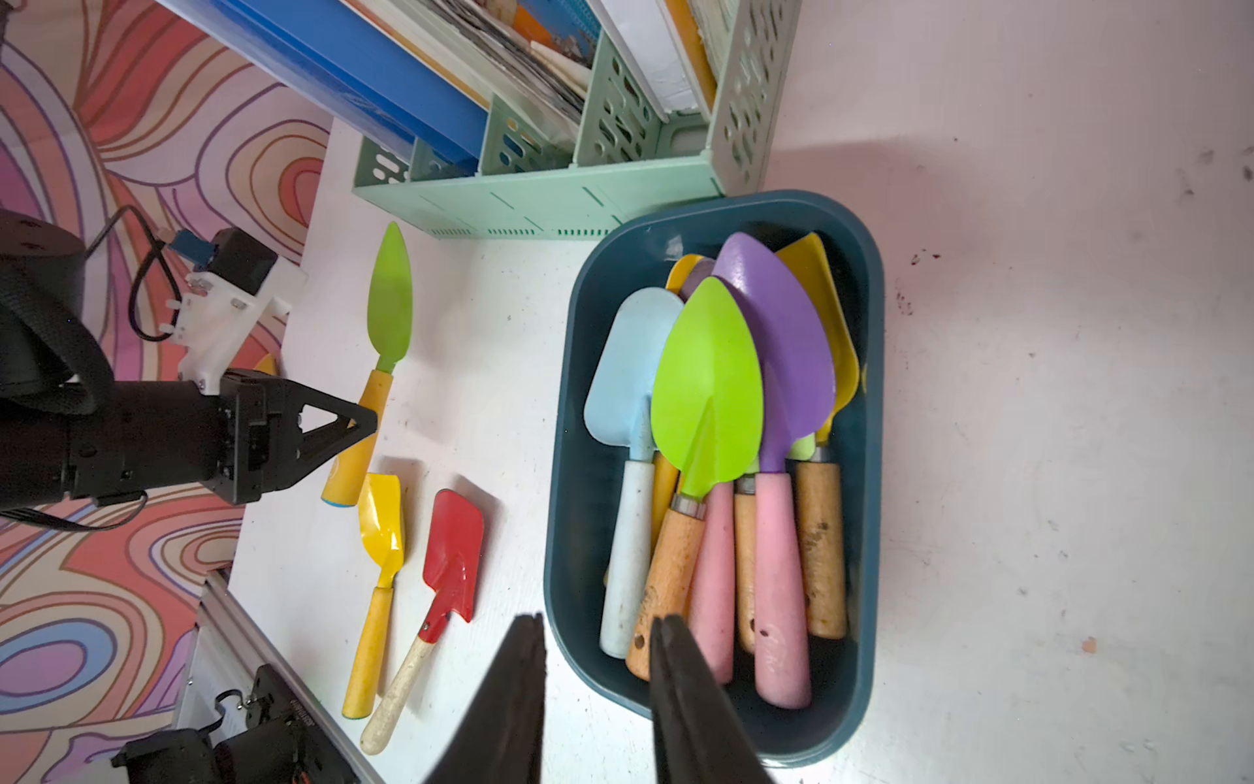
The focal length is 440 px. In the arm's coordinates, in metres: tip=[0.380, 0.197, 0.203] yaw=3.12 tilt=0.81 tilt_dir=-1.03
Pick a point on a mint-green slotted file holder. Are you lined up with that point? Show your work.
Mint-green slotted file holder: pixel (543, 197)
Where the gripper would land if lowered straight down: (754, 552)
Offset right in the image: about -0.118 m
Offset up in the image: about 0.206 m
Image right, in the arm's axes = (cos(yaw), sin(yaw)) = (cos(3.12), sin(3.12)) = (-1.000, 0.022)
Image up, in the arm's axes = (-sin(yaw), cos(yaw)) = (-0.022, -1.000)
Move = offset right * image right + offset up * image up = -0.118 * (-1.000, 0.022) + 0.206 * (-0.022, -1.000) = (0.113, -0.209) m
Target = tip + move = (0.380, 0.197) + (0.113, -0.209) = (0.493, -0.012) m
Length of the move = sqrt(0.113^2 + (-0.209)^2) = 0.238 m
Lined up (within 0.02 m)? 0.238 >= 0.02, so no
